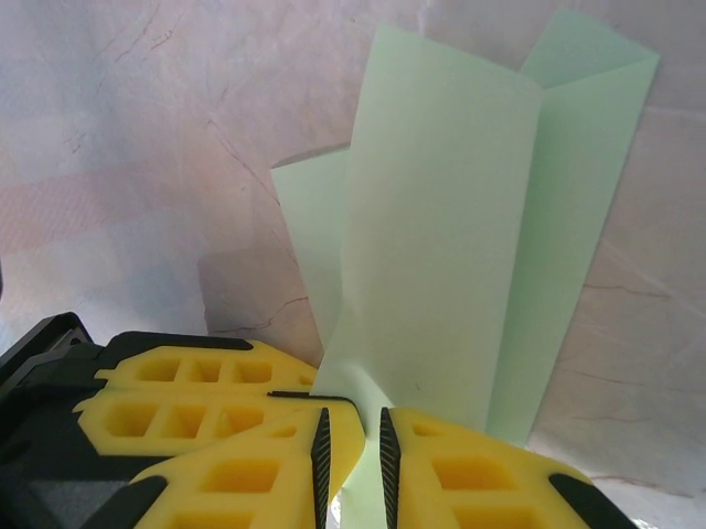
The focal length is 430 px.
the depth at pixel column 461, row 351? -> ~91 millimetres
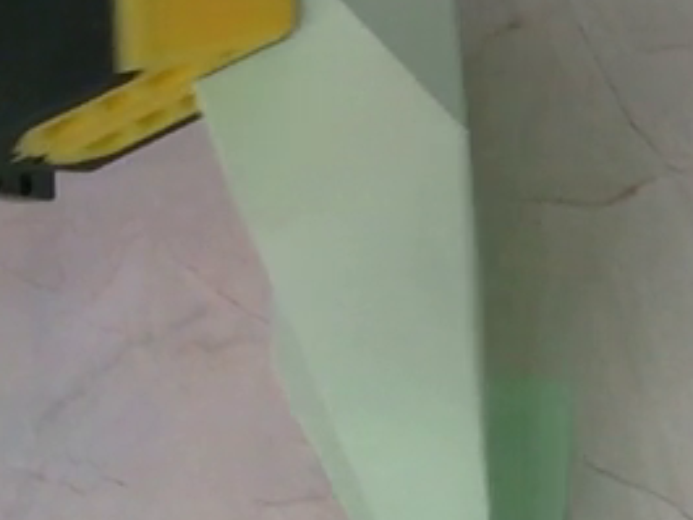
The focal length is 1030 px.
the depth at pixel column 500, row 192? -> ~244 millimetres
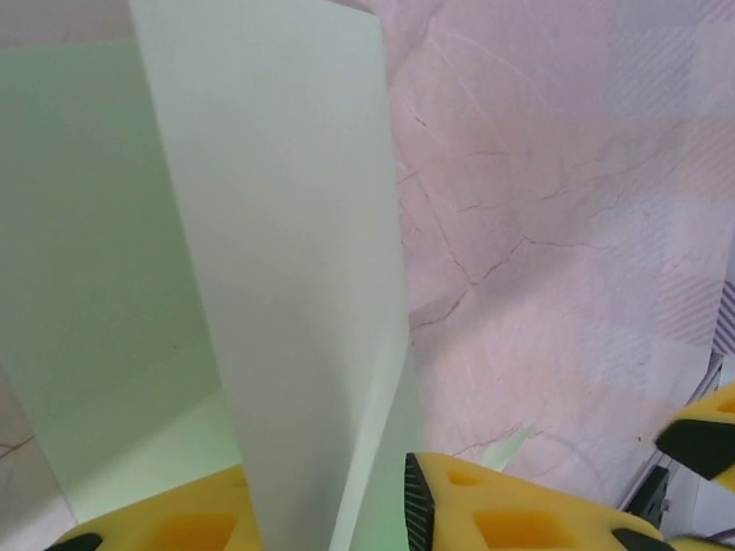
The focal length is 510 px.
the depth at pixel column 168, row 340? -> ~98 millimetres
